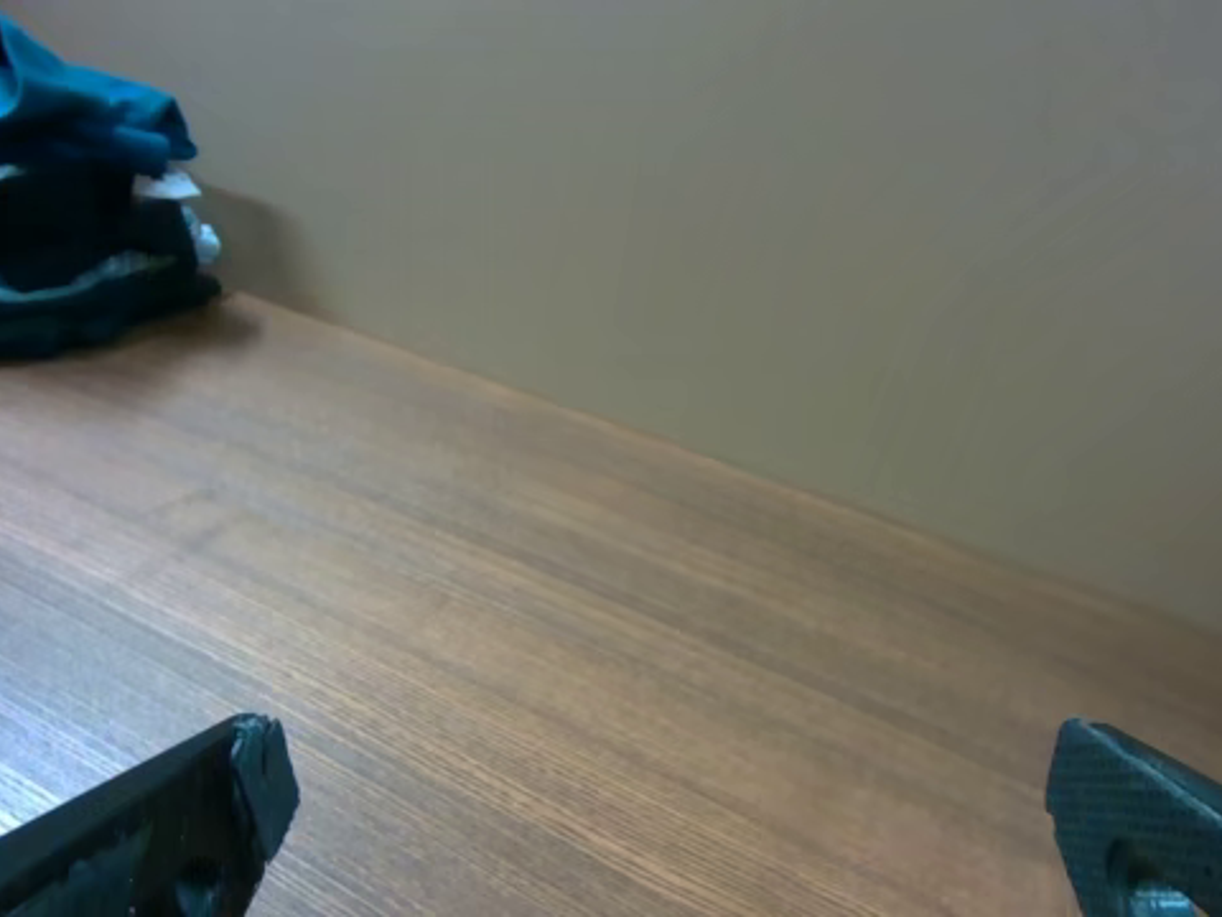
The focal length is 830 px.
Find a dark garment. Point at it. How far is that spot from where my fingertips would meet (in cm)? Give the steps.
Where the fingertips would meet: at (669, 759), depth ≈ 9.5 cm
Dark garment: at (49, 220), depth ≈ 58.1 cm
Forward = object depth - fingertip depth = 58.1 - 9.5 = 48.6 cm
Right of the fingertips ≈ -44.1 cm
Down from the fingertips ≈ -20.2 cm
Total distance = √(forward² + right² + down²) = √(48.6² + (-44.1)² + (-20.2)²) = 68.7 cm
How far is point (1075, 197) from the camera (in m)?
0.502
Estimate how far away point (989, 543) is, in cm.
60.6
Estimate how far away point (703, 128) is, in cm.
57.4
